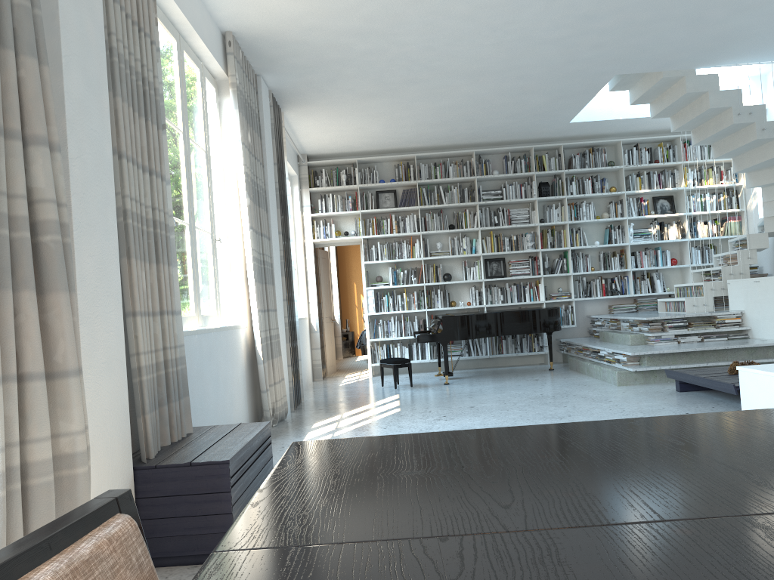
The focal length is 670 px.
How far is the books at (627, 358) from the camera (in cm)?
713.0
